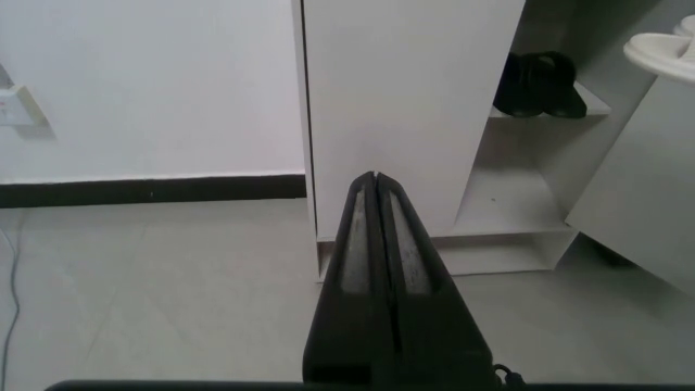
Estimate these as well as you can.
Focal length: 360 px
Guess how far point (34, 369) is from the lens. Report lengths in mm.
604
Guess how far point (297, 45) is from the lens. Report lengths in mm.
377
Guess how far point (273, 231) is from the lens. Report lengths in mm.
811
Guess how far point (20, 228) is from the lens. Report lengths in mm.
809
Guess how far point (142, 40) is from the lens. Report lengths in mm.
624
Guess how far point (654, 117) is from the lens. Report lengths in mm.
484
